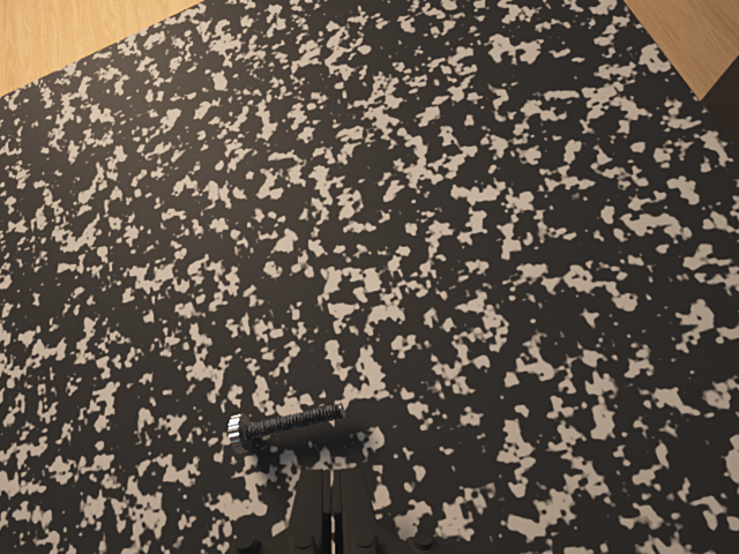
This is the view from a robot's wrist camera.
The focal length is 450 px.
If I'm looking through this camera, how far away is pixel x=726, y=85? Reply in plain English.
Pixel x=726, y=85 appears at a camera distance of 578 mm.

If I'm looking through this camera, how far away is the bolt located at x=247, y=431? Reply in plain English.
The bolt located at x=247, y=431 appears at a camera distance of 169 mm.

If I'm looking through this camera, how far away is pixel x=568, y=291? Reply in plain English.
Pixel x=568, y=291 appears at a camera distance of 177 mm.

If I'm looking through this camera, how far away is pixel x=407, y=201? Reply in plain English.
Pixel x=407, y=201 appears at a camera distance of 198 mm.

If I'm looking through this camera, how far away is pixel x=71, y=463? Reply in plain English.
Pixel x=71, y=463 appears at a camera distance of 185 mm.

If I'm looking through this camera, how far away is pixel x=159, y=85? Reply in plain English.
Pixel x=159, y=85 appears at a camera distance of 241 mm.

